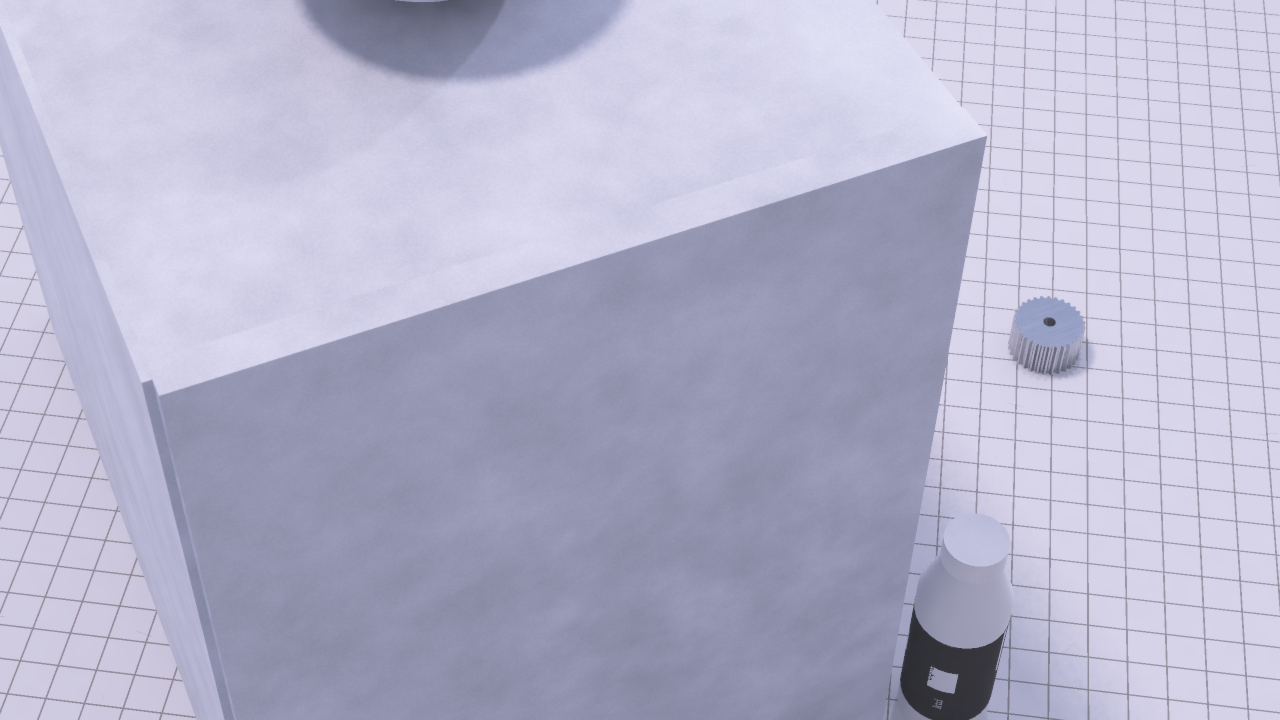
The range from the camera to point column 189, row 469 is 0.706 m.
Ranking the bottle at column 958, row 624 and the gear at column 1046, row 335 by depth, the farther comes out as the gear.
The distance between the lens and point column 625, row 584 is 0.866 m.
